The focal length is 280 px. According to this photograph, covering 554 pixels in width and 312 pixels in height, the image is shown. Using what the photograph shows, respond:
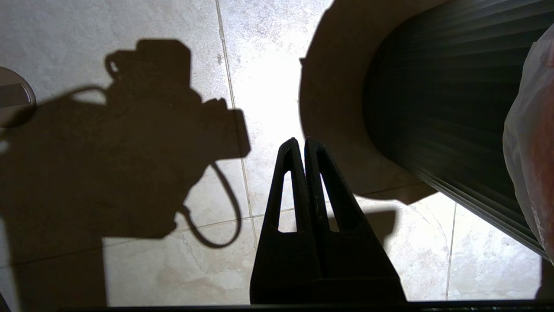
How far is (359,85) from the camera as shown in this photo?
0.35m

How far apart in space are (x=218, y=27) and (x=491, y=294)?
600mm

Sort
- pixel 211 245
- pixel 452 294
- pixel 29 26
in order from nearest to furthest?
pixel 29 26 < pixel 211 245 < pixel 452 294

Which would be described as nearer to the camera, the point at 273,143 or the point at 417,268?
the point at 273,143

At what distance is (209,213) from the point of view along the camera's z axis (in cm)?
36.0

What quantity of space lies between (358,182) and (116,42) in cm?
33.0

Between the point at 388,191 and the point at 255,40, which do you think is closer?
the point at 255,40

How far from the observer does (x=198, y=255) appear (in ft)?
1.22

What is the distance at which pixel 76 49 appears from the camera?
0.29 meters

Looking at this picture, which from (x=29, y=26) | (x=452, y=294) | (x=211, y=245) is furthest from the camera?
(x=452, y=294)

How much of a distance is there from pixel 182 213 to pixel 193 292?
11.9cm

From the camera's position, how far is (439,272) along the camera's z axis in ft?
1.47

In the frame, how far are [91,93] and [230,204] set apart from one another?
0.20 metres

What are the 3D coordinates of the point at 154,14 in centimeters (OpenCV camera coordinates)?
(-13.2, -15.4, 30.1)

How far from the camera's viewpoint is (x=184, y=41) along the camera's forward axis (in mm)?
311

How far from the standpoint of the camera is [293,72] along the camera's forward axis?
1.100ft

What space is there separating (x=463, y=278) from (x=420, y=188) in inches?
7.67

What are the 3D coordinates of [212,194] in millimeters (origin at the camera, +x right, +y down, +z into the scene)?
(-81, 44, 355)

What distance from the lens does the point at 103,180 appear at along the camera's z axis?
331 mm

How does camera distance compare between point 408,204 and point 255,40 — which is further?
point 408,204

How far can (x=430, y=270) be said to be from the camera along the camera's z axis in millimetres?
444

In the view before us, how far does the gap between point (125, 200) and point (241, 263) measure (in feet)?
0.56

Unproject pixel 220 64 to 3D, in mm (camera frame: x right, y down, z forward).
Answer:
(-64, -107, 322)
